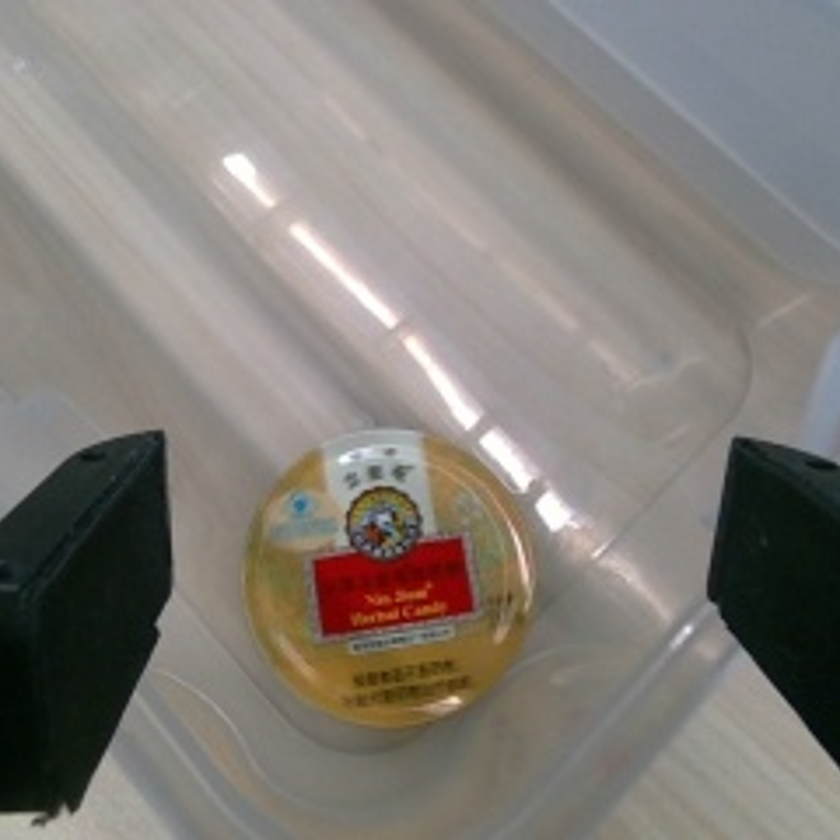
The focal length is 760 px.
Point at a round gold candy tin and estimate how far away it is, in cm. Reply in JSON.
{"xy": [390, 551], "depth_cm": 17.4}
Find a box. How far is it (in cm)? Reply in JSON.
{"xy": [586, 236], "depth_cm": 23.9}
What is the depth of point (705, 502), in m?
0.218
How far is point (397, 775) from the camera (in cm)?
19.4
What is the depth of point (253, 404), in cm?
22.0
